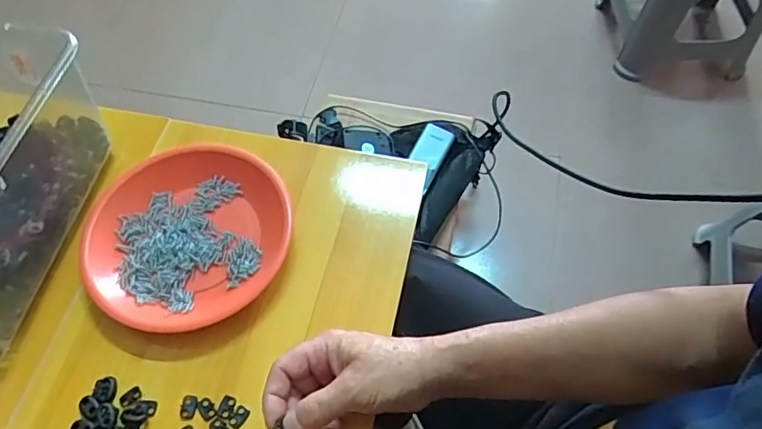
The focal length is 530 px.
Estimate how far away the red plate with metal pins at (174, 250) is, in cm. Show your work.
Edges: (81, 239), (291, 239)
Real span: about 20.1 cm
Span in the image = 291 - 81 = 210 px
Distance = focal length * real span / span in the image = 530 * 20.1 / 210 = 50.7 cm
